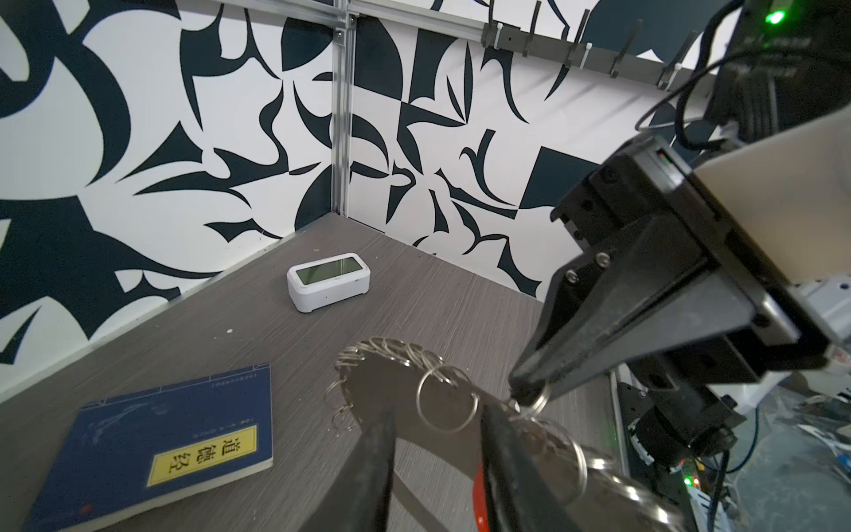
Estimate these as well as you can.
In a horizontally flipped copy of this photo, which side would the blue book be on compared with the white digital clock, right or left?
Right.
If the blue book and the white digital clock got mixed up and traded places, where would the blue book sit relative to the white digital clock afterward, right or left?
Right.
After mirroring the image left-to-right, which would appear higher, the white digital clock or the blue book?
The white digital clock.
